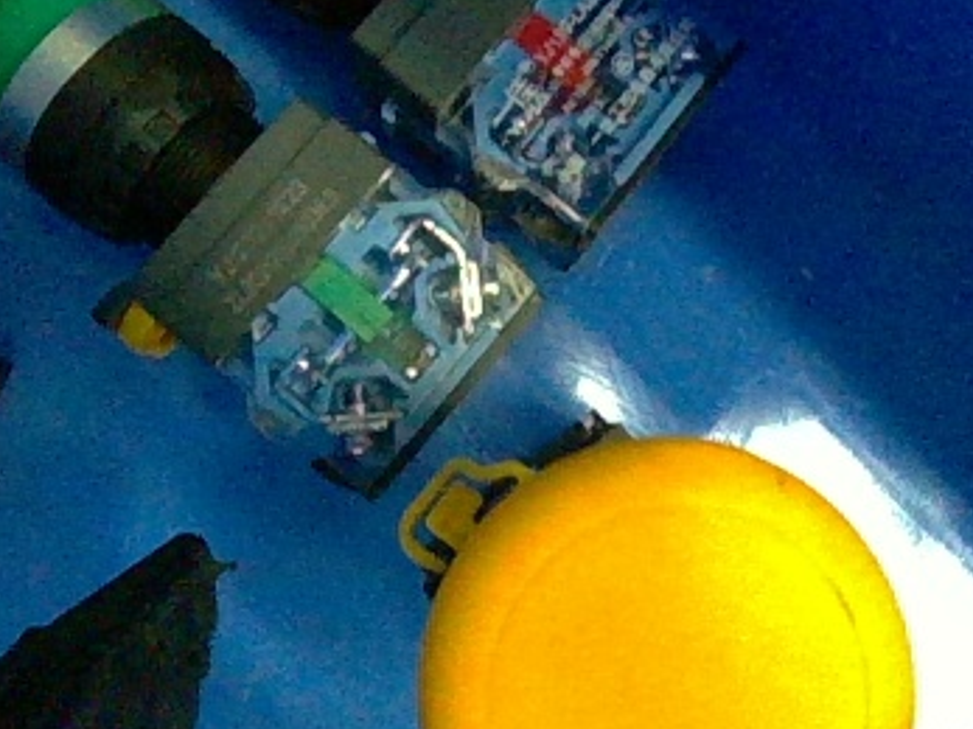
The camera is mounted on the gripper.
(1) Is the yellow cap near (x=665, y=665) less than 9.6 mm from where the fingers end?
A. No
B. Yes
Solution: A
